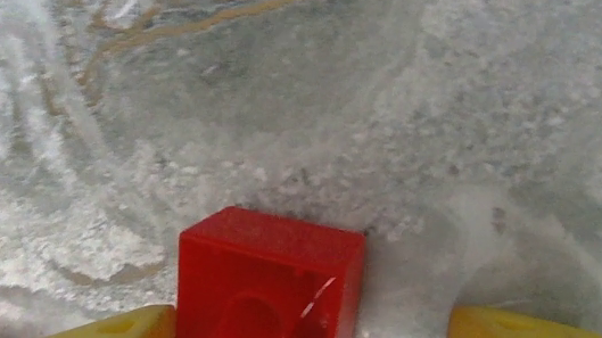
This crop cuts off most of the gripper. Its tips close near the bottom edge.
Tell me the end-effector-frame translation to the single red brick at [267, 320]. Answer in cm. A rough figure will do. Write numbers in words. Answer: left: one centimetre / up: one centimetre / back: one centimetre
